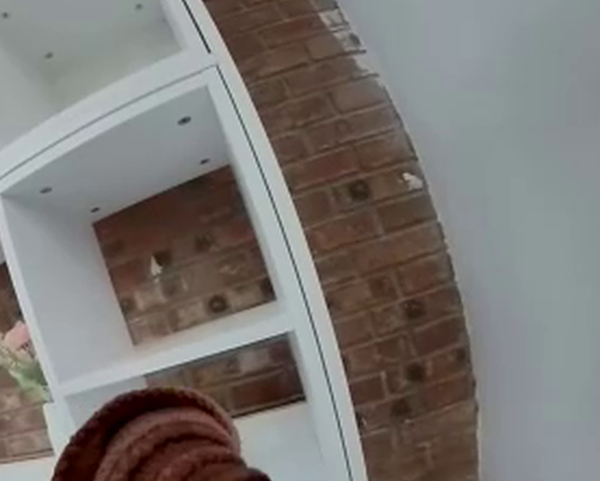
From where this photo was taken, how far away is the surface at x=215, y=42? 31.9 cm
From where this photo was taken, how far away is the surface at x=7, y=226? 27.0 cm
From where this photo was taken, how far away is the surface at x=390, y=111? 67.3 cm
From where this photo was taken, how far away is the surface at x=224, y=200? 61.1 cm
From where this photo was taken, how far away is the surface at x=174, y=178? 49.1 cm
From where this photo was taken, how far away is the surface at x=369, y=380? 60.6 cm
